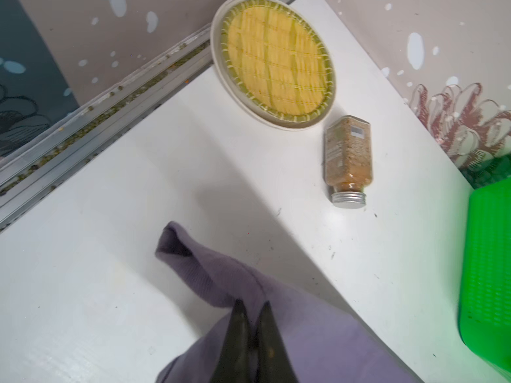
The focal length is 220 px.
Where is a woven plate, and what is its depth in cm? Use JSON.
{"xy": [270, 52], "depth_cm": 32.2}
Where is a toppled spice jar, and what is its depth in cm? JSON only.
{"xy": [348, 147], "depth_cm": 29.4}
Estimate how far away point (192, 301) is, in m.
0.223
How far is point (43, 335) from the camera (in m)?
0.177
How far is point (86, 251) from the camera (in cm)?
19.9
